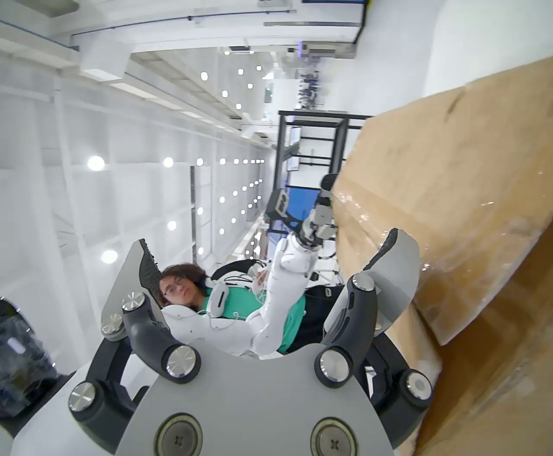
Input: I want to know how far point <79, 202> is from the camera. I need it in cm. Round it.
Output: 285 cm
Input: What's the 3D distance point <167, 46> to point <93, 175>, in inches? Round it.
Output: 89 in
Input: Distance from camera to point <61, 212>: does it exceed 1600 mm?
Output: yes
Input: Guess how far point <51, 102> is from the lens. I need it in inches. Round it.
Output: 96 in
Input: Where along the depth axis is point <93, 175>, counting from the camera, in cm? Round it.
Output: 297 cm
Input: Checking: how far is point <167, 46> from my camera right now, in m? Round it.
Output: 3.02 m
